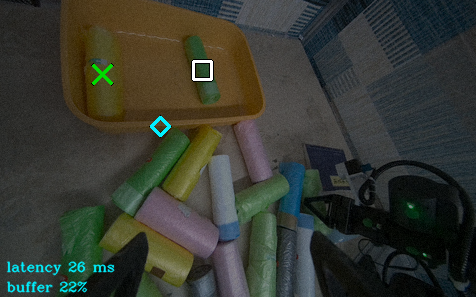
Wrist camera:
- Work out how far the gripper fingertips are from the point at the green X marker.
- Estimated at 307 millimetres.
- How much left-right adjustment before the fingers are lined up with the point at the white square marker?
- Roughly 59 millimetres to the left for the point at the white square marker.
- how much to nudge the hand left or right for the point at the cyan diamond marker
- Estimate: 110 millimetres to the left.
